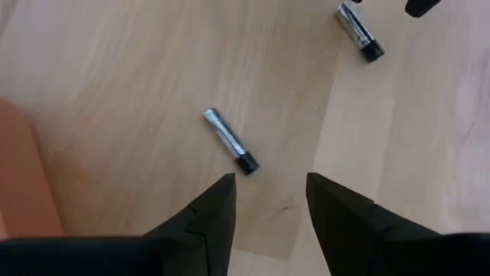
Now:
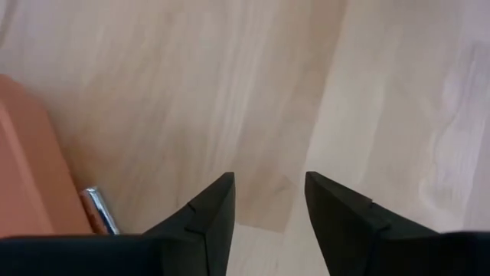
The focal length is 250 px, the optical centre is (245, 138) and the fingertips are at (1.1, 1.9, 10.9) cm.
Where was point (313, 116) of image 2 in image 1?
[318, 125]
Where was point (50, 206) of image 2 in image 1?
[15, 228]
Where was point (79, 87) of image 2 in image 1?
[66, 102]
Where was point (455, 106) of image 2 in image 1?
[473, 114]
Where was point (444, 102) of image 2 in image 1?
[460, 109]
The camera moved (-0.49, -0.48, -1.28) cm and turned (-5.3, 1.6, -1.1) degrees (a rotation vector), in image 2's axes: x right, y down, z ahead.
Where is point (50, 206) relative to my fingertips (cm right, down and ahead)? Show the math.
In image 1: (15, 228)
Lens distortion: small
With the camera's turn undone = (15, 228) rotated by (5.3, -1.6, 1.1) degrees = (7, 200)
Parallax in x = 7 - 50 = -43 px
Pixels from centre = 7 - 245 = -238 px
Depth = (focal length * move right - pixels from centre * move ahead) / parallax = (250 * (-0.49) - (-238) * (-1.28)) / (-43) = (-122.5 - 304.64) / (-43) = -427.14 / (-43) = 9.9 cm
Right of the camera ~ -7.9 cm
Down from the camera ~ 2.7 cm
Offset = (right, down, depth) - fingertips = (-7.9, 2.7, 9.9) - (1.1, 1.9, 10.9) = (-9.0, 0.8, -1.0) cm
Would the fingertips close on that exact spot? no
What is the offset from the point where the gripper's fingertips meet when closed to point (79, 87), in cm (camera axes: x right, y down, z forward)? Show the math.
In image 1: (66, 102)
Lens distortion: small
With the camera's turn undone = (66, 102) rotated by (5.3, -1.6, 1.1) degrees = (53, 73)
Parallax in x = 53 - 79 = -26 px
Pixels from centre = 53 - 245 = -192 px
Depth = (focal length * move right - pixels from centre * move ahead) / parallax = (250 * (-0.49) - (-192) * (-1.28)) / (-26) = (-122.5 - 245.76) / (-26) = -368.26 / (-26) = 14.2 cm
Right of the camera ~ -9.6 cm
Down from the camera ~ -2.9 cm
Offset = (right, down, depth) - fingertips = (-9.6, -2.9, 14.2) - (1.1, 1.9, 10.9) = (-10.7, -4.8, 3.3) cm
Would the fingertips close on that exact spot? no
